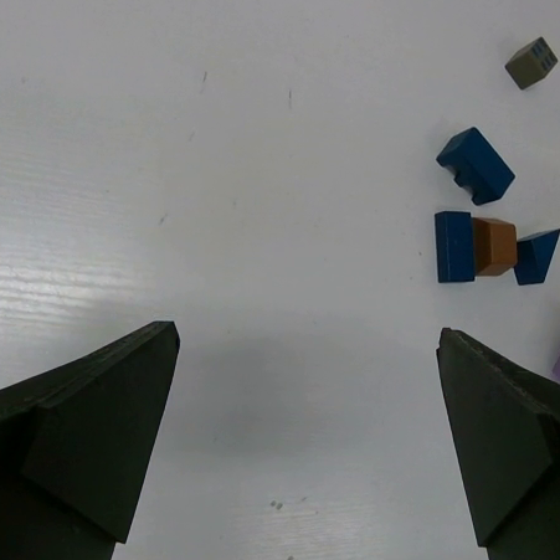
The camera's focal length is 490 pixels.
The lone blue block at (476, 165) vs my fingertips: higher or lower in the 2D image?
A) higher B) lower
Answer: A) higher
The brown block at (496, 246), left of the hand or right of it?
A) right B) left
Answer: A) right
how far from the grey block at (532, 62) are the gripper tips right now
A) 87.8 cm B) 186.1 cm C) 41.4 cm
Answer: C) 41.4 cm
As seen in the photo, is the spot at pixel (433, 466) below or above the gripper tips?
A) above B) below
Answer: B) below
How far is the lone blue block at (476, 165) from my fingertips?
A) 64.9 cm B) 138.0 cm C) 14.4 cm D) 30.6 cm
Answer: D) 30.6 cm
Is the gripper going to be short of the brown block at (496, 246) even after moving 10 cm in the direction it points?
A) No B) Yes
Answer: B) Yes
